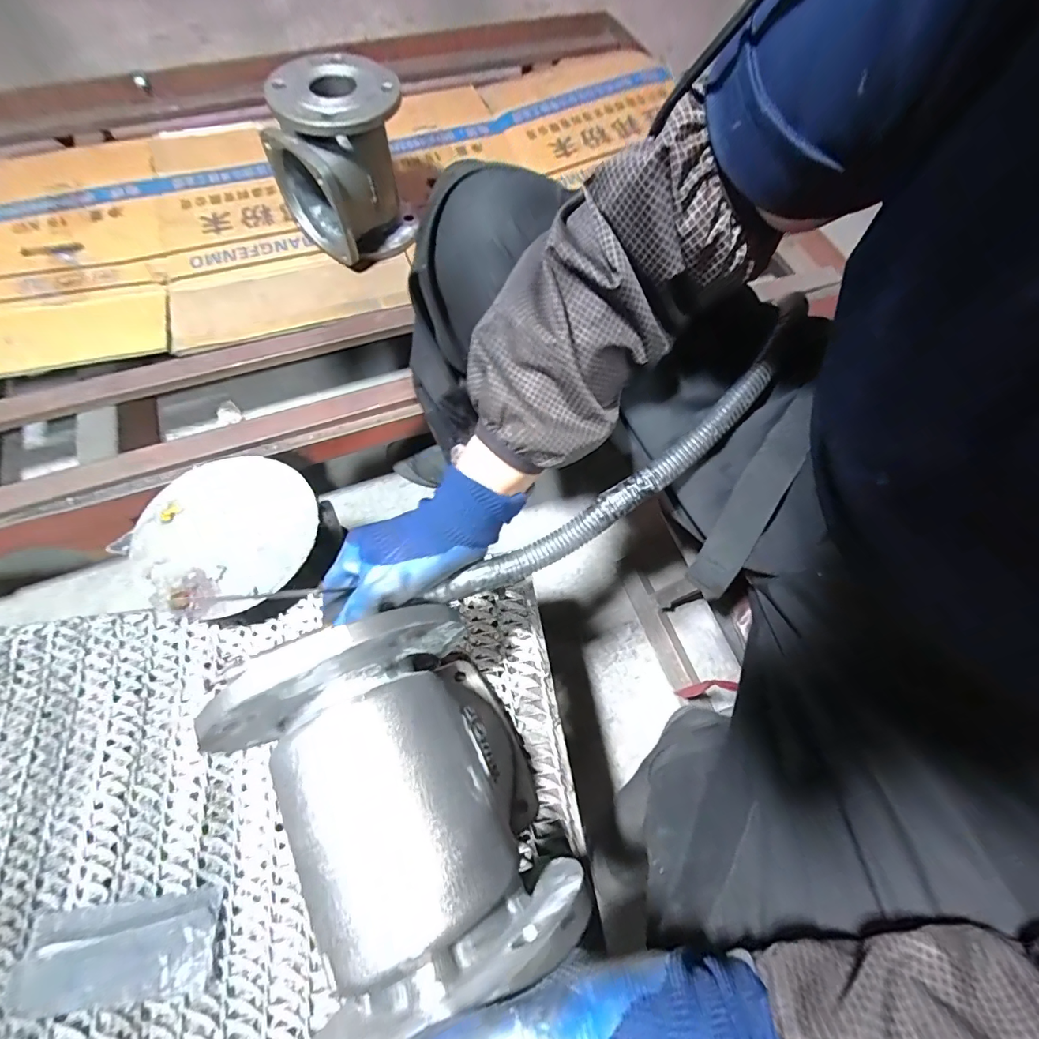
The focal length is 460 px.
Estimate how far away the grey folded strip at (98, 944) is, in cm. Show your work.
Endpoints: (11, 973), (215, 937)
Real span ≈ 15.2 cm
Apparent span = √((215 − 11)² + (973 − 937)²) = 207 px
Depth = focal length × real span / apparent span = 460 × 15.2 / 207 = 33.8 cm
